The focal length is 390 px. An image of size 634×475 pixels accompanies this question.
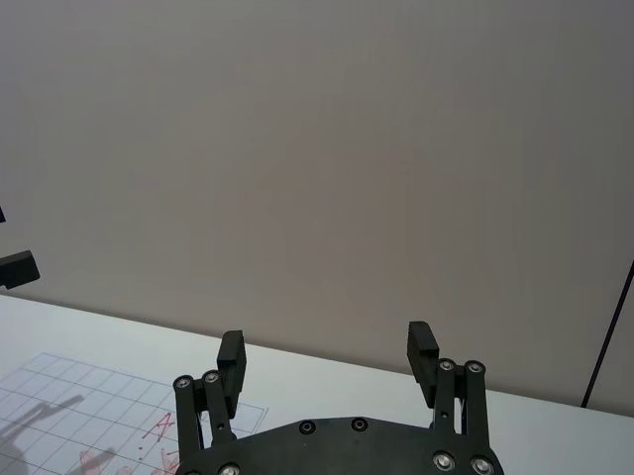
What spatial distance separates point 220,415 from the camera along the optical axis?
4.77 inches

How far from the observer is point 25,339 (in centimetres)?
45.6

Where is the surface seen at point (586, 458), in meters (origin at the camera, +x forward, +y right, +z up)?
(0.348, 0.242, -0.200)

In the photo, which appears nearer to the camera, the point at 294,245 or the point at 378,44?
the point at 378,44

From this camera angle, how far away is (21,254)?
252 millimetres

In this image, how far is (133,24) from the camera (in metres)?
0.38

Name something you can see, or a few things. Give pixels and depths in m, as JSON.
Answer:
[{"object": "plain wall", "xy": [327, 346], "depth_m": 0.459}]

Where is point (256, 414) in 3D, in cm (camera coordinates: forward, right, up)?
(37.5, -6.1, -17.1)

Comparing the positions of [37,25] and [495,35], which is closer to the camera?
[495,35]

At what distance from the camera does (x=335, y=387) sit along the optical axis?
410 mm

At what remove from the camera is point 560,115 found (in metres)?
0.32

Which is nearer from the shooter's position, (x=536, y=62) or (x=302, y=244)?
(x=536, y=62)

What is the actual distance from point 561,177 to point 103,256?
51.7 cm

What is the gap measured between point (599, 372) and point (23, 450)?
54.8 centimetres

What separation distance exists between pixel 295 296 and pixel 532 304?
0.25m

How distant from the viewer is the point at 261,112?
0.38m

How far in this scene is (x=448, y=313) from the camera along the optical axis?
1.342 ft

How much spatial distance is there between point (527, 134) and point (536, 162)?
0.087ft
